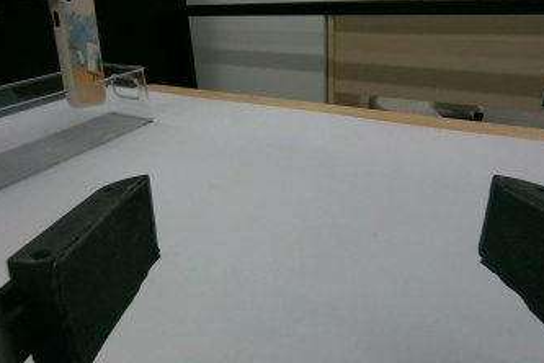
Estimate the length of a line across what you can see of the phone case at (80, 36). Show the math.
Actual span: about 4.6 cm
Edge pixels: (56, 40), (97, 34)
Span in the image = sqrt((97 - 56)^2 + (40 - 34)^2) = 41 px
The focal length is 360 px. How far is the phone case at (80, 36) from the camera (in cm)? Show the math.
Distance from the camera = focal length * actual span / span in the image = 360 * 4.6 / 41 = 40.4 cm
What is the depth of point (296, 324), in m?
0.190
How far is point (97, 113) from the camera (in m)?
0.423
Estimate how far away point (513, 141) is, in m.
0.373
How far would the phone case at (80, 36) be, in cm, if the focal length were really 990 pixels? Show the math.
Distance from the camera = focal length * actual span / span in the image = 990 * 4.6 / 41 = 111.1 cm
